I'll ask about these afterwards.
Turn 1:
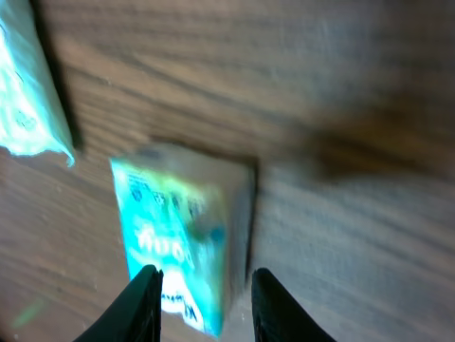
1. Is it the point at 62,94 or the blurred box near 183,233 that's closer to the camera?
The blurred box near 183,233, it seems.
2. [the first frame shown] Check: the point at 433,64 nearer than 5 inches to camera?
Yes
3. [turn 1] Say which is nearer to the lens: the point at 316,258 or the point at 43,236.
The point at 316,258, I think.
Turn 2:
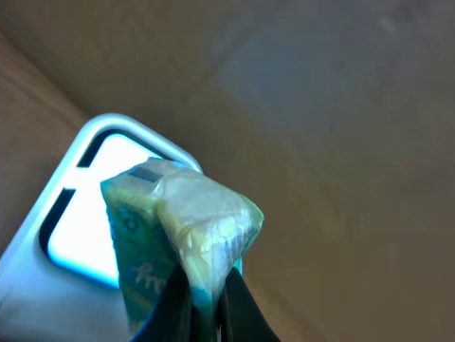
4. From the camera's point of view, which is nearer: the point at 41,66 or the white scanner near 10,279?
Looks like the white scanner near 10,279.
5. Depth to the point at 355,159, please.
8.0 inches, roughly.
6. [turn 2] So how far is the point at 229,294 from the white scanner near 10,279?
The distance is about 4.6 inches.
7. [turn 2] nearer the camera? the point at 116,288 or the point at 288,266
That would be the point at 116,288.
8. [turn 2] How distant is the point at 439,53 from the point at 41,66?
Around 11.2 inches.
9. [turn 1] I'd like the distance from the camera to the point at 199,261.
The camera is 4.4 inches from the point at 199,261.
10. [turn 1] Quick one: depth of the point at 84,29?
Somewhere near 4.9 inches.
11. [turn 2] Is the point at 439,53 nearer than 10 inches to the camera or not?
Yes
